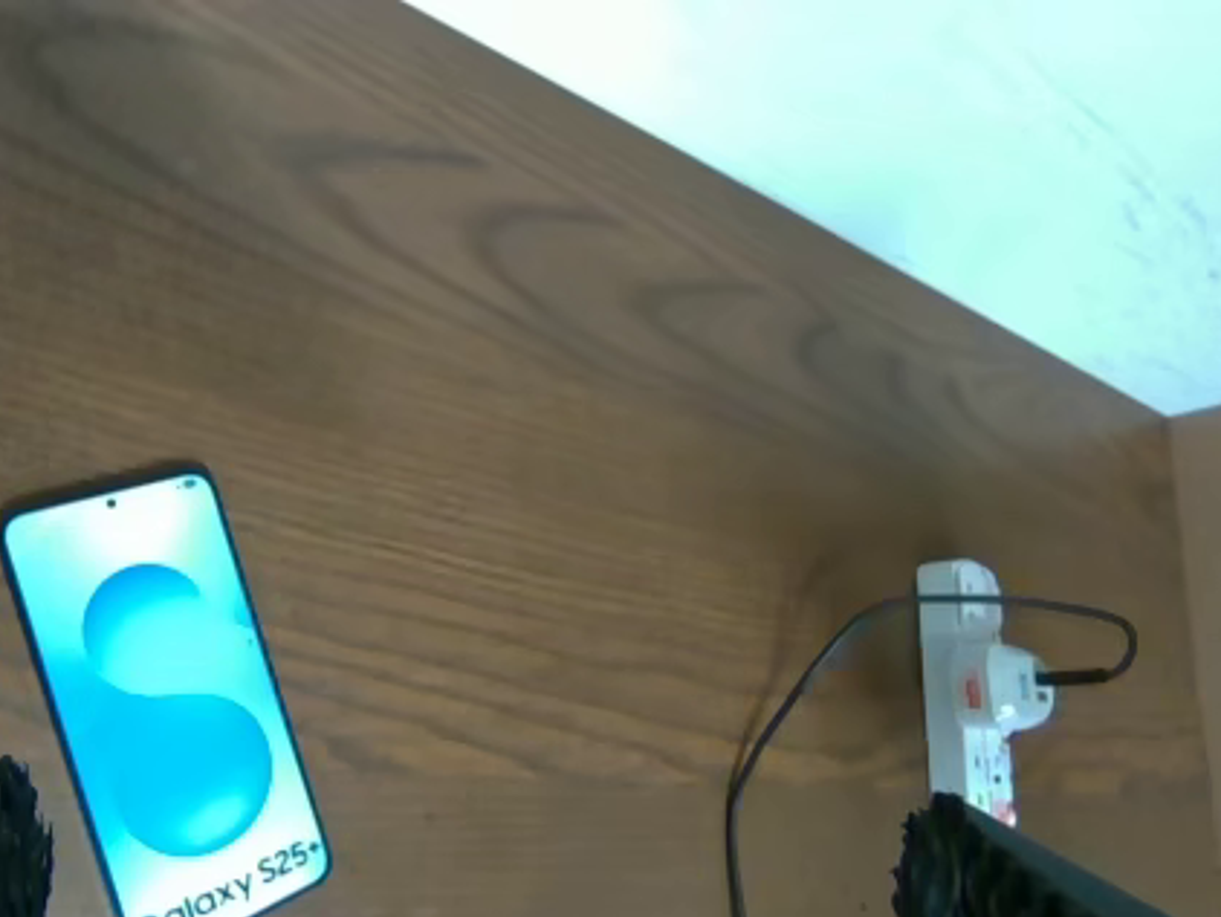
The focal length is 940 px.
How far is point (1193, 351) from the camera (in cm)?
75.2
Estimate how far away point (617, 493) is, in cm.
46.6
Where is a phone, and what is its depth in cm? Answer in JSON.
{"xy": [114, 548], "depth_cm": 31.8}
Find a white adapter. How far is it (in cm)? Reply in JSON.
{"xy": [990, 698], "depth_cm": 53.6}
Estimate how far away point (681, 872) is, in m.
0.45
